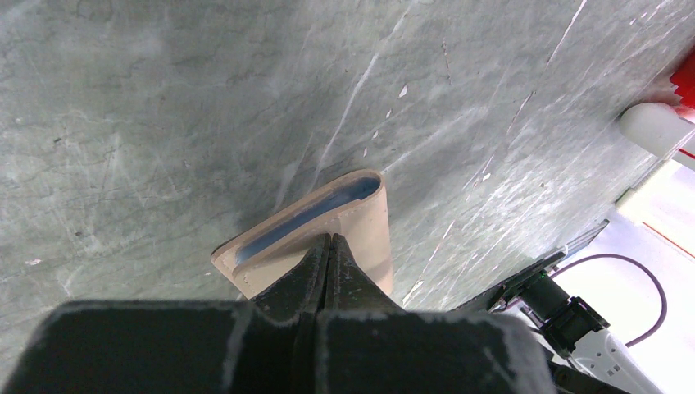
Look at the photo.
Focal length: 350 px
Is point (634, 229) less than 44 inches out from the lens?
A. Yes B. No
A

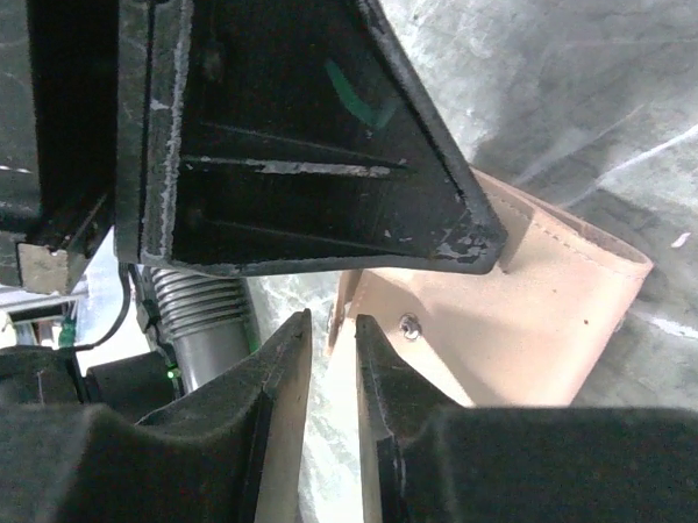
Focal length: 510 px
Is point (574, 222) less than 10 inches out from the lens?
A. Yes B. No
A

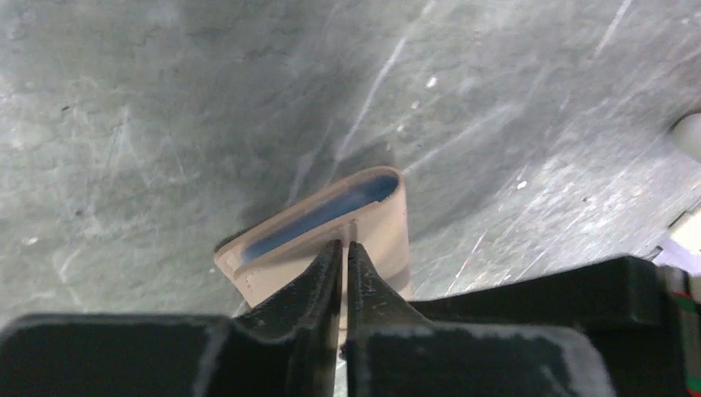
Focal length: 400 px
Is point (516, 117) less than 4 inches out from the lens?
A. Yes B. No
B

